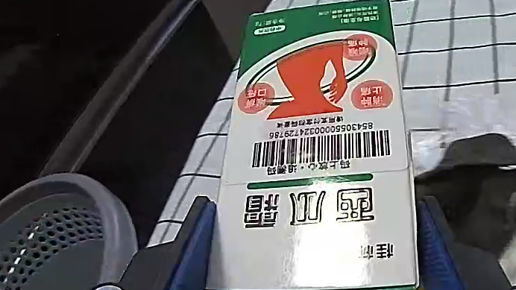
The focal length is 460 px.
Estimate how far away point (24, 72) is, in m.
0.536
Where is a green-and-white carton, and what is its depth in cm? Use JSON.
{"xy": [313, 280], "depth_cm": 9.6}
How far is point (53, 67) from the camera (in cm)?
58.3
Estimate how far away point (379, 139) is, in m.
0.116
